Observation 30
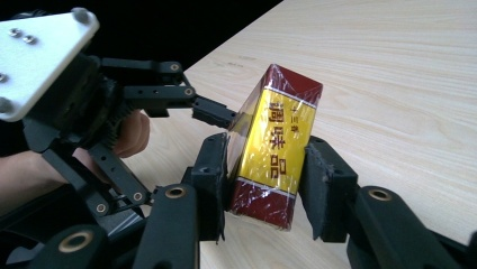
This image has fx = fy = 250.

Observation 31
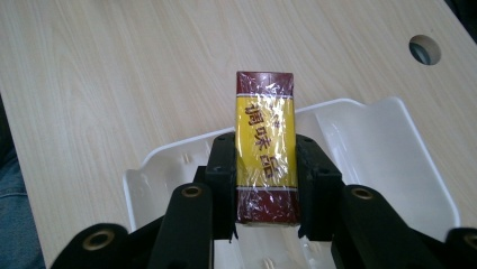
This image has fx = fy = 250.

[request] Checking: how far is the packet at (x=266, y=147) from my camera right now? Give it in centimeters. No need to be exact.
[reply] 9 centimetres
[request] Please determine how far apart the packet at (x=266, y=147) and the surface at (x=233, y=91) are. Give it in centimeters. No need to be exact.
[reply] 21 centimetres
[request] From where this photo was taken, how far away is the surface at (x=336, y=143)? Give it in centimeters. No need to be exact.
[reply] 29 centimetres
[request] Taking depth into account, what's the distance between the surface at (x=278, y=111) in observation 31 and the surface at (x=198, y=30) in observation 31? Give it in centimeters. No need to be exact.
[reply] 25 centimetres
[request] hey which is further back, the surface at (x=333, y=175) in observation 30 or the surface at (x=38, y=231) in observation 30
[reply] The surface at (x=38, y=231) in observation 30
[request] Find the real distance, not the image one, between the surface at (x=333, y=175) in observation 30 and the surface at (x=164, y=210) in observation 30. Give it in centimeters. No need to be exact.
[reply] 5 centimetres
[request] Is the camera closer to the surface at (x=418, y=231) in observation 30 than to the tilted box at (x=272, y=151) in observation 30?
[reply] Yes
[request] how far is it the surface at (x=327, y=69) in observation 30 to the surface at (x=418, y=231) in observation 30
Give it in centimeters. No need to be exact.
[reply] 31 centimetres
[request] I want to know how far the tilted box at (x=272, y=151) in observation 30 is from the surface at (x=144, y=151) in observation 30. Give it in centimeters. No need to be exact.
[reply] 33 centimetres
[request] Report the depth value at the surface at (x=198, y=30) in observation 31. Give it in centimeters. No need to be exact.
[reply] 31 centimetres
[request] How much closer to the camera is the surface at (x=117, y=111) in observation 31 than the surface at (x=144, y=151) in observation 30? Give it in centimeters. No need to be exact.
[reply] 11 centimetres
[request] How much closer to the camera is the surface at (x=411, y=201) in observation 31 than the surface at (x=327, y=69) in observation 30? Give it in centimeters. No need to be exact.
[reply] 11 centimetres
